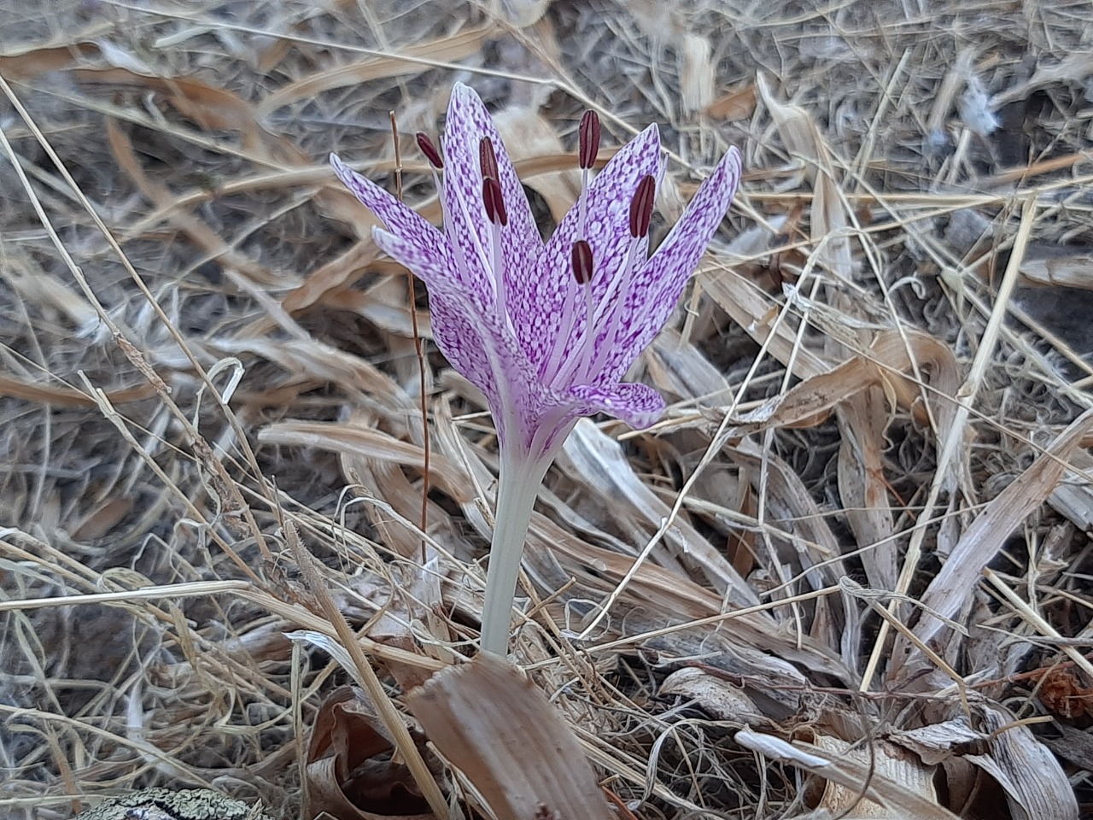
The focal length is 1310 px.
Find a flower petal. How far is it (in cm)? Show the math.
Pixel: (601, 238)
Edge pixels: (525, 348), (656, 127)
Apparent size = √((656 − 525)² + (348 − 127)²) = 257 px
Real size ≈ 4.5 cm
Depth = focal length × real size / apparent size = 1310 × 4.5 / 257 = 22.9 cm
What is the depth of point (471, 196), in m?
0.226
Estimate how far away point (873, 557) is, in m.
0.308
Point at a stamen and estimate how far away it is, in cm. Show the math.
Pixel: (627, 268)
Edge pixels: (598, 371), (651, 176)
Apparent size = √((651 − 598)² + (371 − 176)²) = 202 px
Real size ≈ 3.3 cm
Depth = focal length × real size / apparent size = 1310 × 3.3 / 202 = 21.4 cm
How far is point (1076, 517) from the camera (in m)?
0.305
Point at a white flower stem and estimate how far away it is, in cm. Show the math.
Pixel: (507, 547)
Edge pixels: (490, 652), (523, 459)
Apparent size = √((523 − 490)² + (652 − 459)²) = 196 px
Real size ≈ 3.3 cm
Depth = focal length × real size / apparent size = 1310 × 3.3 / 196 = 22.1 cm
